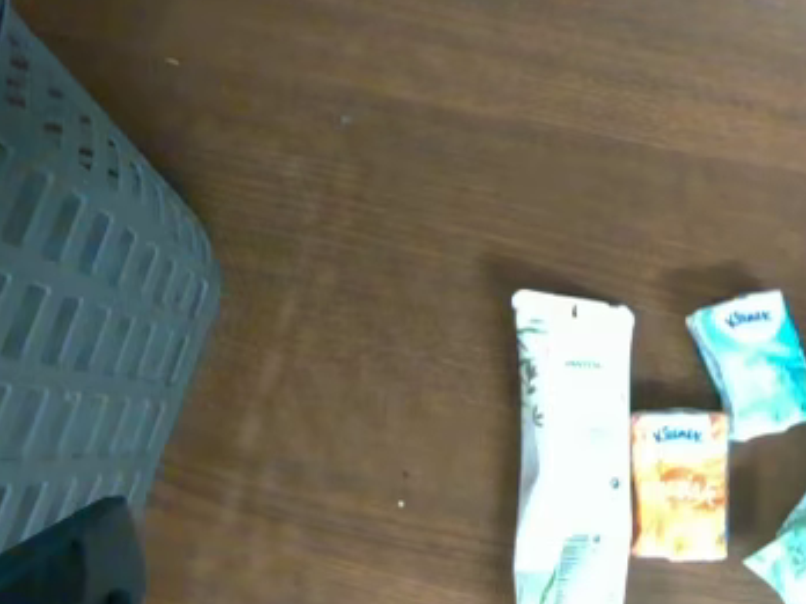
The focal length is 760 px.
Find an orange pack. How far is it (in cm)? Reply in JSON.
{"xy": [679, 438], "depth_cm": 40.3}
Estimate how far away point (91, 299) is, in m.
0.306
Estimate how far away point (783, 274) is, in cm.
45.0
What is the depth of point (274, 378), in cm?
44.3
